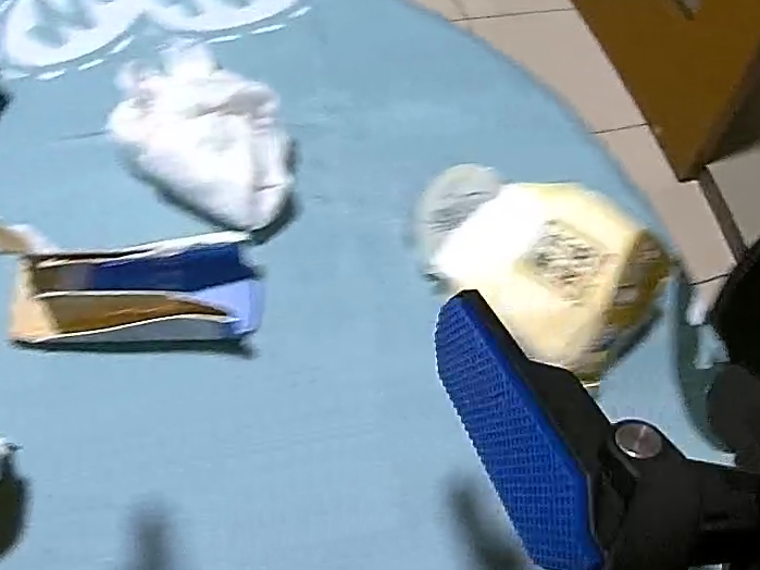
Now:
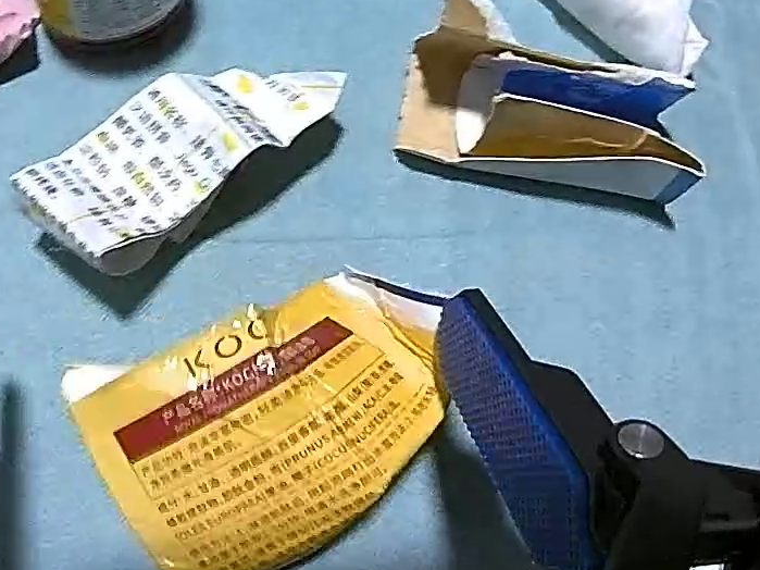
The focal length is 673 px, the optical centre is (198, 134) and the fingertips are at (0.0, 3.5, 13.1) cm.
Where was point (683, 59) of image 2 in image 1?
[259, 205]
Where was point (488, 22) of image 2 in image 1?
[27, 242]
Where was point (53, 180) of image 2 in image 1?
out of view
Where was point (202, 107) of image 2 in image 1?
out of view
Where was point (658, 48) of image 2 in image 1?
[226, 205]
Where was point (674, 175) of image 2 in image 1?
[213, 324]
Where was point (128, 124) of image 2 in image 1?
out of view
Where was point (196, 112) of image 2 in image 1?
out of view
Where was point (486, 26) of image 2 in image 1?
[27, 245]
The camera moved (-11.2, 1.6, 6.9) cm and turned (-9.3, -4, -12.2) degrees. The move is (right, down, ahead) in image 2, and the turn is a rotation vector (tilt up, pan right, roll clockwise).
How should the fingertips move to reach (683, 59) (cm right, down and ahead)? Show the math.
In image 1: (259, 205)
Lens distortion: too large to triangulate
Depth by eye ≈ 16.5 cm
Right of the camera ≈ 14.8 cm
Down from the camera ≈ -2.3 cm
From the fingertips = (right, down, depth) - fingertips = (14.8, -2.3, 16.5) - (0.0, 3.5, 13.1) = (14.8, -5.8, 3.4) cm
Between the fingers? no
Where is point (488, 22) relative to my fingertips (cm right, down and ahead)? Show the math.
In image 1: (27, 242)
Lens distortion: too large to triangulate
Depth by eye ≈ 14.8 cm
Right of the camera ≈ 6.9 cm
Down from the camera ≈ -2.7 cm
From the fingertips = (right, down, depth) - fingertips = (6.9, -2.7, 14.8) - (0.0, 3.5, 13.1) = (6.9, -6.2, 1.7) cm
Between the fingers? no
